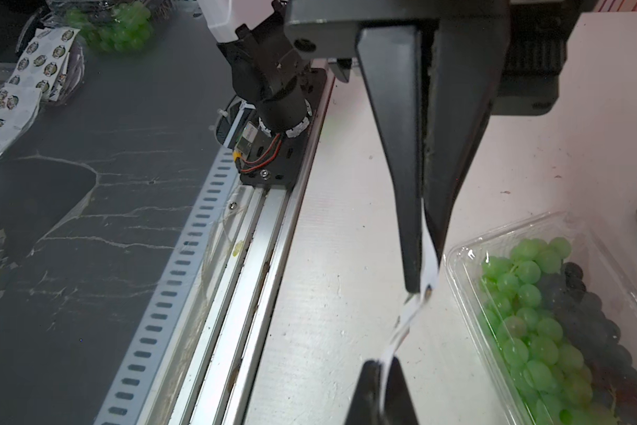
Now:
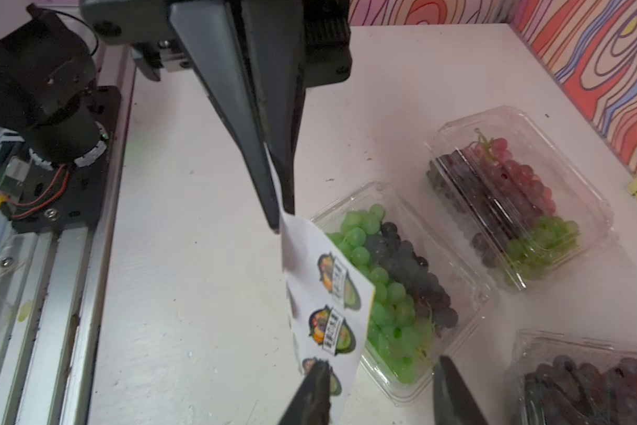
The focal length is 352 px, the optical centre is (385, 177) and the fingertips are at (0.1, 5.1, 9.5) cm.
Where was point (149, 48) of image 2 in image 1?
[342, 59]
